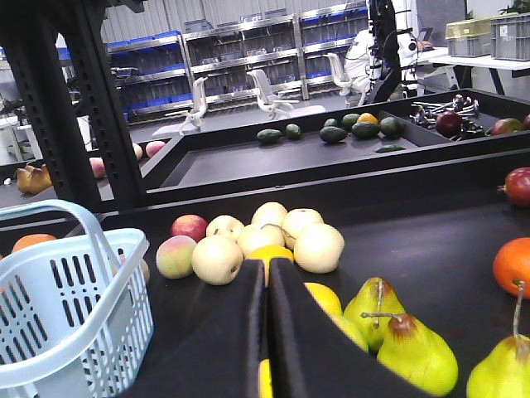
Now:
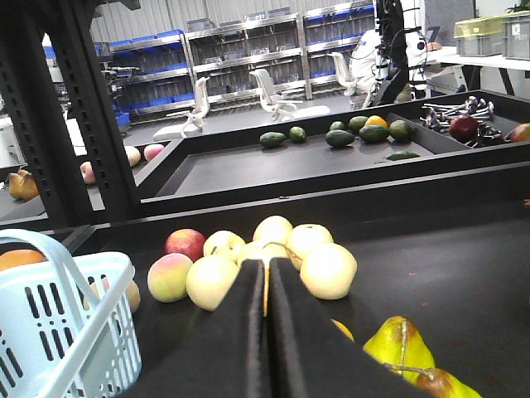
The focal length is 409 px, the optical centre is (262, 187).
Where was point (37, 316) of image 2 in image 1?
[61, 286]
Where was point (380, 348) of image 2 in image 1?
[361, 304]
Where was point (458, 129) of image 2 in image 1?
[443, 125]
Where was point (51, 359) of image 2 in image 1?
[72, 325]
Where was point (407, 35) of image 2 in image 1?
[398, 36]
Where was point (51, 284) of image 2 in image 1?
[74, 257]
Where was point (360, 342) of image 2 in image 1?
[346, 306]
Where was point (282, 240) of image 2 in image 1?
[278, 222]
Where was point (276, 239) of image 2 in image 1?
[272, 221]
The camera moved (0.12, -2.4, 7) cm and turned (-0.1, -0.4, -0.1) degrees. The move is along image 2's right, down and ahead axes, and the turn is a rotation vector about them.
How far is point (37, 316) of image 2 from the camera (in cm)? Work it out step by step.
Match in image 1: (61, 286)
Lens distortion: small
Without the rotation = (61, 286) rotated by (0.1, 0.4, 0.1) degrees = (64, 285)
Parallax in y = 285 - 316 = -31 px
Pixels from centre = 285 - 187 = 98 px
Depth = (focal length * move down - pixels from centre * move ahead) / parallax = (409 * (-2.4) - 98 * 7) / (-31) = (-981.6 - 686) / (-31) = -1667.6 / (-31) = 53.8 cm
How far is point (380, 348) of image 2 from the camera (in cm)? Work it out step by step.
Match in image 1: (361, 304)
Lens distortion: small
Without the rotation = (361, 304) rotated by (0.1, 0.4, 0.1) degrees = (364, 304)
Parallax in y = 304 - 348 = -44 px
Pixels from centre = 304 - 187 = 117 px
Depth = (focal length * move down - pixels from centre * move ahead) / parallax = (409 * (-2.4) - 117 * 7) / (-44) = (-981.6 - 819) / (-44) = -1800.6 / (-44) = 40.9 cm
